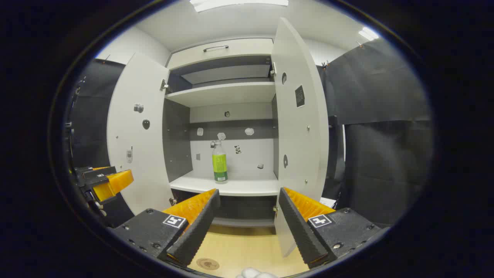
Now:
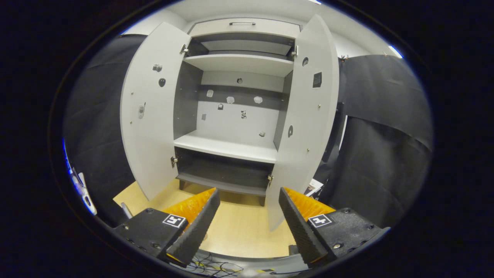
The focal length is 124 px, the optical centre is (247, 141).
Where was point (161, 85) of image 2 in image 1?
[146, 127]
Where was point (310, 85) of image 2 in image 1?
[294, 103]
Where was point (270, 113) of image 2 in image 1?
[265, 143]
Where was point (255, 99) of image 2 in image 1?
[246, 131]
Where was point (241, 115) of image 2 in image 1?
[235, 150]
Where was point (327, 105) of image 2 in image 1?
[317, 126]
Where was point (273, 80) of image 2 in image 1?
[260, 108]
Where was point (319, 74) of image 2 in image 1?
[300, 88]
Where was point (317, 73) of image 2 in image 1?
[298, 88]
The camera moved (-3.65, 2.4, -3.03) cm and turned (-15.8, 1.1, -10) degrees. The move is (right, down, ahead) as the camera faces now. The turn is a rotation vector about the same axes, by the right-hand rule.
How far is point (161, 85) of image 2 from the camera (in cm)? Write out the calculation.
Same point in image 1: (146, 127)
Lens distortion: too large to triangulate
Estimated depth ≈ 32.1 cm
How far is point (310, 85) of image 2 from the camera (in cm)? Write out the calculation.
Same point in image 1: (294, 103)
Lens distortion: too large to triangulate
Estimated depth ≈ 23.9 cm
